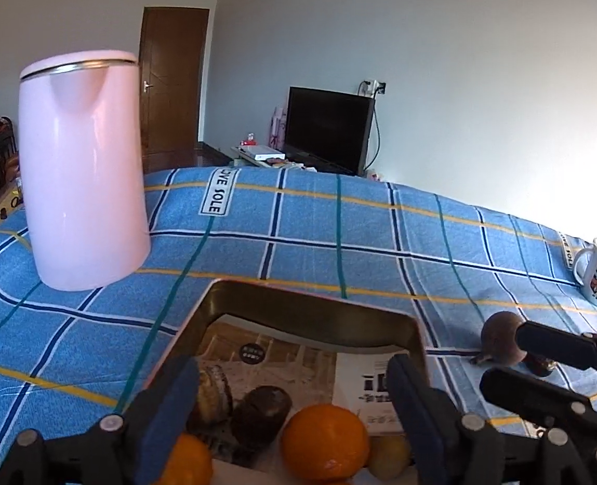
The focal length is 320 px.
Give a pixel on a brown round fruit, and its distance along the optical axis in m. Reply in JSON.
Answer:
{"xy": [501, 334], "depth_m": 0.220}

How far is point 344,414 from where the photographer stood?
0.476ft

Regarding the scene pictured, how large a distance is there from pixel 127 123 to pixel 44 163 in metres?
0.082

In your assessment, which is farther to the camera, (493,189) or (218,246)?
(493,189)

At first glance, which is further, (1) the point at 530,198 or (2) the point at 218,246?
(1) the point at 530,198

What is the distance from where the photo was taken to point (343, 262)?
351mm

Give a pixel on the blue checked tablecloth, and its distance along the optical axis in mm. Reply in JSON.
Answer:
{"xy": [301, 233], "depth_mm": 380}

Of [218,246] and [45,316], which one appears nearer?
[45,316]

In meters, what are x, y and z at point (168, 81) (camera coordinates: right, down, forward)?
(-1.674, -2.165, 3.562)

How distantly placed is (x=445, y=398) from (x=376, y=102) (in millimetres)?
1838

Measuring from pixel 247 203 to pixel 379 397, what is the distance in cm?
28.3

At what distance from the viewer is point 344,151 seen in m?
1.718

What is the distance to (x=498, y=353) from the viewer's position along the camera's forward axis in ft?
0.718

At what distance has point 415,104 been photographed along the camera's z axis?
144.5cm

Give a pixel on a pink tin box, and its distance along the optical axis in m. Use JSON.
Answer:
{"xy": [316, 303], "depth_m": 0.218}

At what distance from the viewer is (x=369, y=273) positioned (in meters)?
0.338

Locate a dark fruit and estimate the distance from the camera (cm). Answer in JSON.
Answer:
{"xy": [262, 412], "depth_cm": 14.0}

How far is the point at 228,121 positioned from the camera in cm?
342.6

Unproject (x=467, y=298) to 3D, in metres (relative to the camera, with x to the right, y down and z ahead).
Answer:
(0.194, 0.059, 0.322)

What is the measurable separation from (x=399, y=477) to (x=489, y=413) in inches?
3.86

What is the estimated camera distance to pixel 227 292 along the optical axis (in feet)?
0.738

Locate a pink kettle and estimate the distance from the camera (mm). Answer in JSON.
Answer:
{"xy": [85, 171], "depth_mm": 218}
